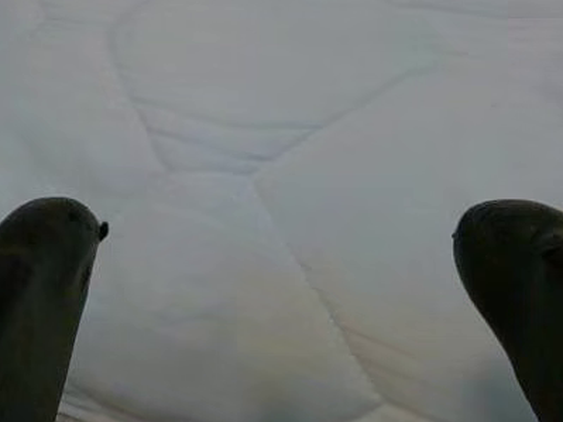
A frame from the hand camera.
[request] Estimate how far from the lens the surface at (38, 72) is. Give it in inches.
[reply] Depth: 10.2 inches.
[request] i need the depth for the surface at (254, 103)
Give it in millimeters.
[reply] Maybe 226 millimeters.
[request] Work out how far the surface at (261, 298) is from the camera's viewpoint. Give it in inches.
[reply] 7.9 inches from the camera.
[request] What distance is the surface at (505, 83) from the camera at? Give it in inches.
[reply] About 8.2 inches from the camera.
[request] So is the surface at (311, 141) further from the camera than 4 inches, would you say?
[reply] Yes
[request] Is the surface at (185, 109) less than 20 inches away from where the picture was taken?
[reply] Yes
